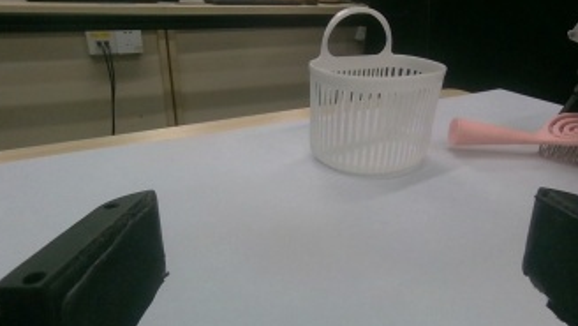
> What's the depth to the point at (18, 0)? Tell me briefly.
Relative to the camera, the point at (18, 0) sits at a depth of 125.1 cm.
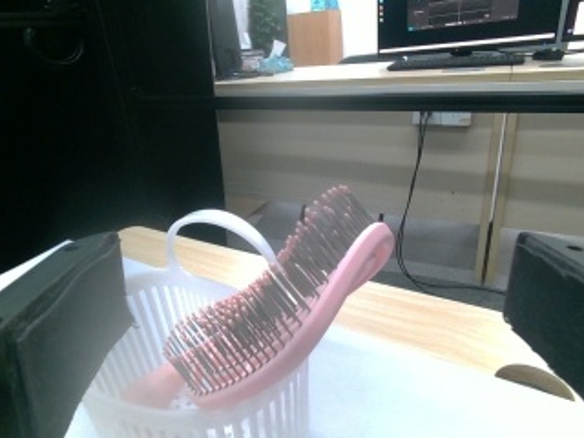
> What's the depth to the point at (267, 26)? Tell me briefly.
Relative to the camera, the point at (267, 26) sits at a depth of 231.8 cm.
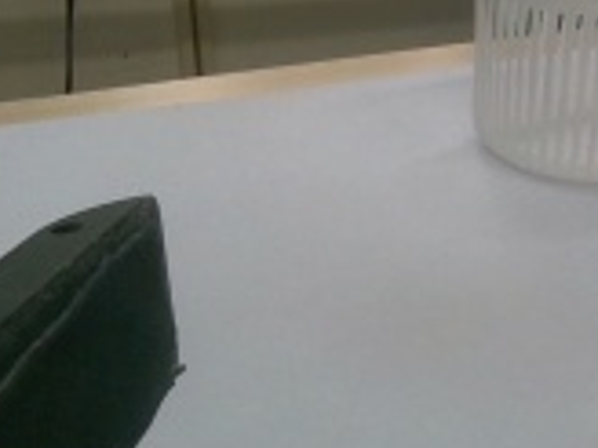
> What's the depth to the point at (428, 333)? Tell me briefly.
Relative to the camera, the point at (428, 333) sits at a depth of 26.2 cm.
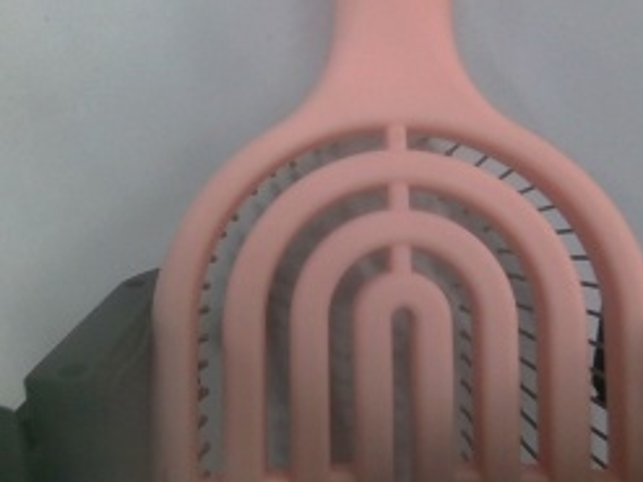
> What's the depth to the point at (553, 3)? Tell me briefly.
Relative to the camera, the point at (553, 3) sits at a depth of 11.7 cm.
